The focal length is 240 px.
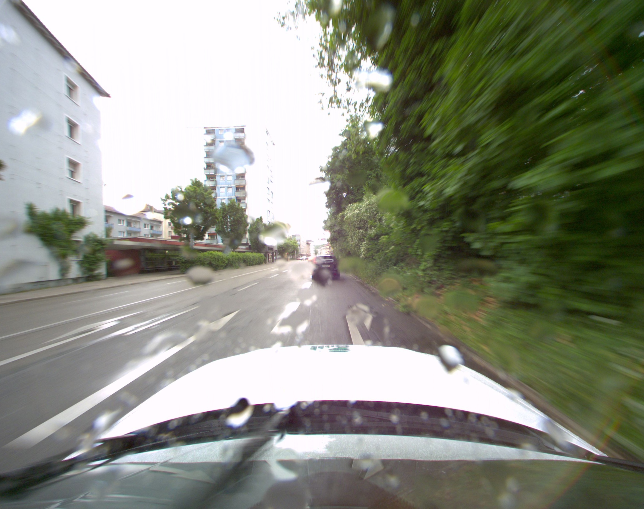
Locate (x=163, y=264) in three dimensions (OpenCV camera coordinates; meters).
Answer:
(-17.82, 1.09, 27.61)

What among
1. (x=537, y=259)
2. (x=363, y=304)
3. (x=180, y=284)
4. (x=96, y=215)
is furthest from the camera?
(x=96, y=215)

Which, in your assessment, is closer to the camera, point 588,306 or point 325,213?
point 588,306

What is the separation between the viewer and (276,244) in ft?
223

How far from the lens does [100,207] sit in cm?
1985

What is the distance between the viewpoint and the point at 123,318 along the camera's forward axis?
20.7ft

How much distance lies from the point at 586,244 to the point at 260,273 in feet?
67.5

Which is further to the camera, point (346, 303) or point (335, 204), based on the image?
point (335, 204)

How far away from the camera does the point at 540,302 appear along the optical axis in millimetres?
3148

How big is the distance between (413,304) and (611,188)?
445 cm

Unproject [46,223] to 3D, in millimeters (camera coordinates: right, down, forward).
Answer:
(-16405, -1840, 14724)

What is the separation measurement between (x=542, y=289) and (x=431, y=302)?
273 centimetres

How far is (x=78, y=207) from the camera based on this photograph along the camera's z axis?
58.2 feet

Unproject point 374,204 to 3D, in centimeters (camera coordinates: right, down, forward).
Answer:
(327, -304, 1480)

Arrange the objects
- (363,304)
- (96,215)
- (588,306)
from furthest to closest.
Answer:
(96,215)
(363,304)
(588,306)

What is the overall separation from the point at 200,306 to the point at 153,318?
1389 mm

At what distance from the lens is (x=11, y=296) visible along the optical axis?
11624 mm

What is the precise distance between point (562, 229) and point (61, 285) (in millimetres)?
23833

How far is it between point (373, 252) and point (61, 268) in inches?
776

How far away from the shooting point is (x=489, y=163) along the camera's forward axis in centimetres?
300

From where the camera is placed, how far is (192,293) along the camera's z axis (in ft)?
34.2

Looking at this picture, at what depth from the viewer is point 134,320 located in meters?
6.14
